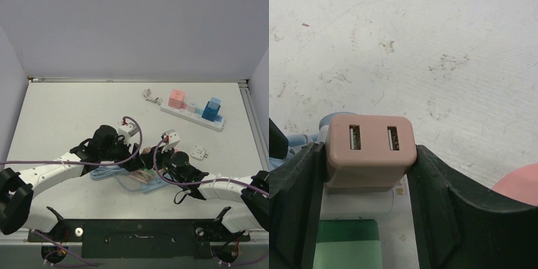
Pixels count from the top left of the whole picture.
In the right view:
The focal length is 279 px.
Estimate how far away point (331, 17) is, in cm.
34.3
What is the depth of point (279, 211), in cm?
7.2
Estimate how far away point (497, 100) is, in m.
0.235
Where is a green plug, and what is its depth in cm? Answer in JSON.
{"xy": [345, 243], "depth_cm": 16.2}
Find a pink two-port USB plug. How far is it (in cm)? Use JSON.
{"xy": [370, 147], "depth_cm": 12.2}
